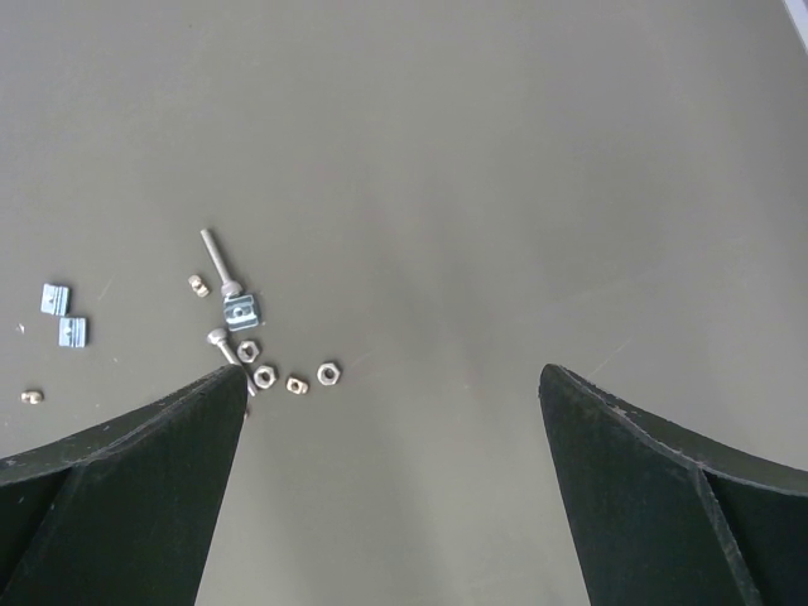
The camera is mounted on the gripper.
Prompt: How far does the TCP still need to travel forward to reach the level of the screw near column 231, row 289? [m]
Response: 0.128 m

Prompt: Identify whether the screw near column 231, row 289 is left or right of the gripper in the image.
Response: left

